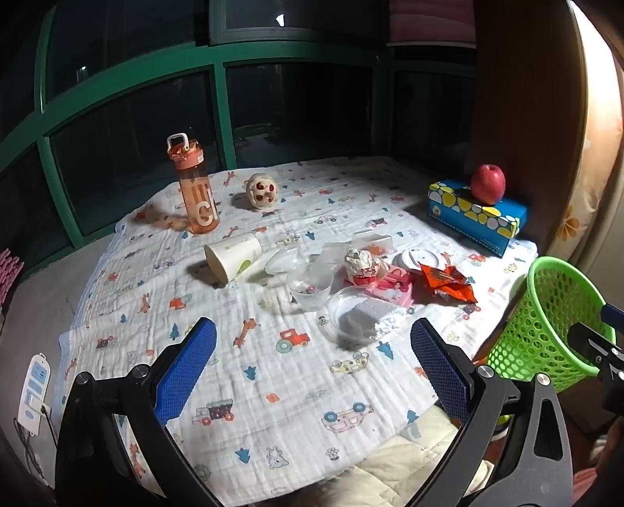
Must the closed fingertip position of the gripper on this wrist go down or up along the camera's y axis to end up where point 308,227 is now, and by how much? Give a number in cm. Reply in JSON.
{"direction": "up", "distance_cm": 8.9}

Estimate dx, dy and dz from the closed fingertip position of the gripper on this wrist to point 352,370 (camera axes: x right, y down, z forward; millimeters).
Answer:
(46, 106, 129)

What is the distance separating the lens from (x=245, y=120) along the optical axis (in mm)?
649

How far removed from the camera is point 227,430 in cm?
19.8

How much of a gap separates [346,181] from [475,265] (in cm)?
46.3

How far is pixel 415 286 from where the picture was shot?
34.3cm

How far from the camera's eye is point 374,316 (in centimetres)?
27.2

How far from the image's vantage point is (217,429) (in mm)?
197

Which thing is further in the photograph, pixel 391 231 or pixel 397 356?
pixel 391 231

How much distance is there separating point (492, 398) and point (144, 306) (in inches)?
18.30

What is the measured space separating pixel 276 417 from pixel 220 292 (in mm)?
225

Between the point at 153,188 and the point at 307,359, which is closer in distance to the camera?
the point at 307,359

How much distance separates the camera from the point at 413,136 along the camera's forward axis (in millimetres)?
805

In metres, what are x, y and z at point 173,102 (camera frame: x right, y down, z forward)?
(-0.408, -0.433, 0.508)

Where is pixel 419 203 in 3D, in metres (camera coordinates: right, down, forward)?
(0.284, -0.130, 0.594)

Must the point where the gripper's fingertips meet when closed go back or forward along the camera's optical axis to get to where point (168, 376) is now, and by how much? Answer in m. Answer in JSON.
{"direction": "back", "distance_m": 0.066}

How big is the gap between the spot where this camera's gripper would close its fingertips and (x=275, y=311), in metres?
0.22

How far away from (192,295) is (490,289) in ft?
1.68

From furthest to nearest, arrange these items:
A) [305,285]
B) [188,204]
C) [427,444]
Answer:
[188,204] > [305,285] > [427,444]

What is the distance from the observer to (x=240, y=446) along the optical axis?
18.3 centimetres

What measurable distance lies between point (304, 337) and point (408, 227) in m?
0.34

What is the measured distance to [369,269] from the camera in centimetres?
32.7

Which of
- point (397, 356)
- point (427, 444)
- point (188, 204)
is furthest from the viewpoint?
point (188, 204)

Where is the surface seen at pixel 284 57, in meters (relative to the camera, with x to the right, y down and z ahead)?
(-0.092, -0.598, 0.554)

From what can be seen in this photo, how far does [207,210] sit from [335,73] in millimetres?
648

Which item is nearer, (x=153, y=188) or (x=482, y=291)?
(x=482, y=291)

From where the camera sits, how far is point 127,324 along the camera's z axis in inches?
12.14
